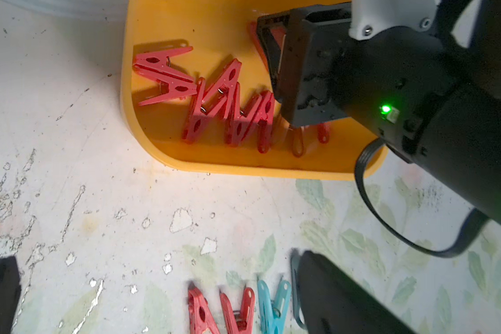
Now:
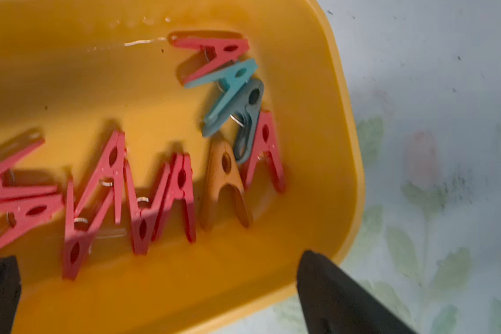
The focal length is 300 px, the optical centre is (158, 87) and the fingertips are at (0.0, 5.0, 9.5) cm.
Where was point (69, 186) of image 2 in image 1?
[202, 83]
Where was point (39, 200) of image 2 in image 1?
[184, 83]
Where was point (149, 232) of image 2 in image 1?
[242, 132]
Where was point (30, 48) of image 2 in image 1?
out of view
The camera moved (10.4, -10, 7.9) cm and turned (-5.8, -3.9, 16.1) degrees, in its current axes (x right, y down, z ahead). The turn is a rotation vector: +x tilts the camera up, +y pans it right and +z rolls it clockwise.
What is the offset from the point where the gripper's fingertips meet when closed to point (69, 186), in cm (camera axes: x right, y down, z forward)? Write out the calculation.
In image 1: (202, 83)
Lens distortion: small
Without the rotation = (202, 83) rotated by (5.8, 3.9, -16.1) degrees = (216, 37)
Parallax in y = 37 - 186 = -149 px
Pixels from centre = 37 - 87 = -50 px
Depth = (focal length · move down - pixels from centre · move ahead) / parallax = (300 · (-10) - (-50) · 7.9) / (-149) = (-3000 - (-395)) / (-149) = -2605 / (-149) = 17.5 cm
Right of the camera ≈ -5.2 cm
Down from the camera ≈ 5.3 cm
From the fingertips = (right, down, depth) - fingertips = (-5.2, 5.3, 17.5) - (0.0, 5.0, 9.5) = (-5.2, 0.3, 8.0) cm
Would closing now pinch that exact spot? no
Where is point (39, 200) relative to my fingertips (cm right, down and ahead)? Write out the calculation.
In image 1: (184, 83)
Lens distortion: small
Without the rotation = (184, 83) rotated by (5.8, 3.9, -16.1) degrees = (198, 43)
Parallax in x = 198 - 39 = 159 px
Pixels from centre = 198 - 158 = 40 px
Depth = (focal length · move right - pixels from centre · move ahead) / parallax = (300 · 10.4 - 40 · 7.9) / 159 = (3120 - 316) / 159 = 2804 / 159 = 17.6 cm
Right of the camera ≈ -6.9 cm
Down from the camera ≈ 6.1 cm
From the fingertips = (right, down, depth) - fingertips = (-6.9, 6.1, 17.6) - (0.0, 5.0, 9.5) = (-6.9, 1.1, 8.1) cm
Would closing now pinch that exact spot? no
